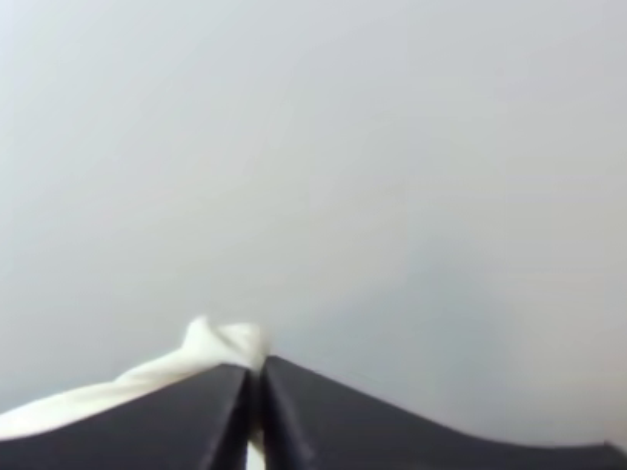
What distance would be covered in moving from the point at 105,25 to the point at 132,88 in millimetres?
67

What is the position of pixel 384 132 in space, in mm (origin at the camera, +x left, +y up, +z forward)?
(-63, 89, 456)

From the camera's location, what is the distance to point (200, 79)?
445 mm

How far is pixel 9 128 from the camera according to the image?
467mm

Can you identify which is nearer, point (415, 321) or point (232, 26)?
point (232, 26)

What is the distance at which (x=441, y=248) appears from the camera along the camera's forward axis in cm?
49.1

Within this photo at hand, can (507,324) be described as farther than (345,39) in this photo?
Yes

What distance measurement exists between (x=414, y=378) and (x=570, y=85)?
33.4cm

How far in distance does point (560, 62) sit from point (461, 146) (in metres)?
0.12

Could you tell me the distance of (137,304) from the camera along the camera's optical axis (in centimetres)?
52.5

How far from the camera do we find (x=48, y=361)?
561 mm

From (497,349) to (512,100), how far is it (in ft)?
0.83

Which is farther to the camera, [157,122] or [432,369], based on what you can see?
[432,369]

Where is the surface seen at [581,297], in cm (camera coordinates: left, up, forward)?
(-28.4, -6.5, 50.4)

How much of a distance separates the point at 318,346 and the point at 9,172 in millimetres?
370

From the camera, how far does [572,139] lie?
1.475 feet

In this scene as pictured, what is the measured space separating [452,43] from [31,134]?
1.345 ft

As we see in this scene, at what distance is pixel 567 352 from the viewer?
20.72 inches

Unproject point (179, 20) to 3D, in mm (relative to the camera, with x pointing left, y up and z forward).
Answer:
(115, 189, 427)

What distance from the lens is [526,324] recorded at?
0.52 m

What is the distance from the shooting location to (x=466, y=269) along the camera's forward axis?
0.50 m
